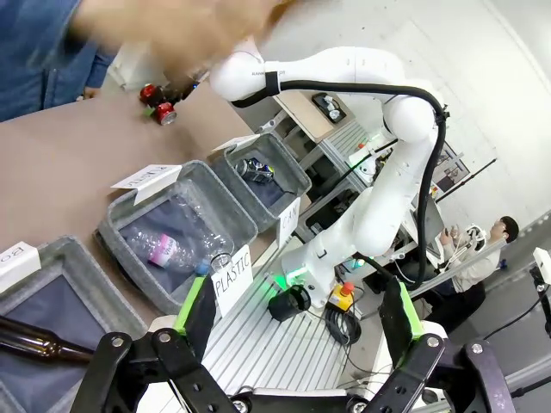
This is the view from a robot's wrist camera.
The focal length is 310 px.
(1) Please report how much more distance separates the camera from the spot at pixel [105, 246] than from the spot at pixel [97, 321].
a: 0.05 m
b: 0.03 m
c: 0.09 m
Solution: c
(2) distance camera the spot at pixel [510, 184]
a: 2.76 m
b: 4.27 m
c: 1.78 m
Solution: a
(3) Does the spot at pixel [349, 168] or the spot at pixel [509, 288] sit farther from the camera?
a: the spot at pixel [509, 288]
b: the spot at pixel [349, 168]
Solution: a
(4) the depth at the spot at pixel [326, 175]?
a: 4.07 m
b: 2.66 m
Solution: b
(5) What's the range from the camera to the spot at pixel [139, 334]?
a: 0.86 m
b: 0.43 m
c: 1.74 m
Solution: b
(6) What's the distance between the spot at pixel [139, 334] and the spot at pixel [510, 184]?
a: 14.84 m
b: 7.39 m
c: 29.81 m
d: 3.68 m
Solution: d
(7) What distance is there between the spot at pixel [509, 288] and the spot at pixel [326, 175]?
a: 0.99 m
b: 2.04 m
Solution: b
